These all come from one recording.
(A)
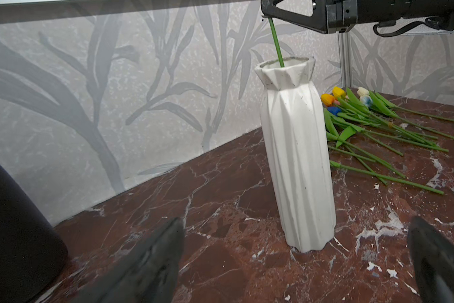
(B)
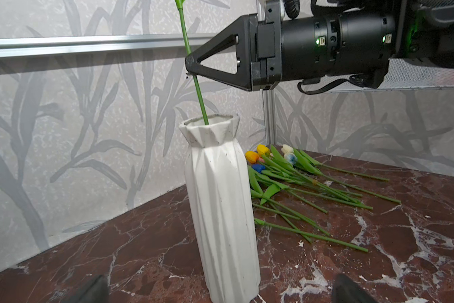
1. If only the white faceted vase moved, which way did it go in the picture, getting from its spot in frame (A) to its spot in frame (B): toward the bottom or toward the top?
toward the bottom
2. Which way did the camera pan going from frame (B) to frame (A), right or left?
left
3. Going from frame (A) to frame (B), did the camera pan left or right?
right
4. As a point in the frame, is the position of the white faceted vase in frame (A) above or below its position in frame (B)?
above
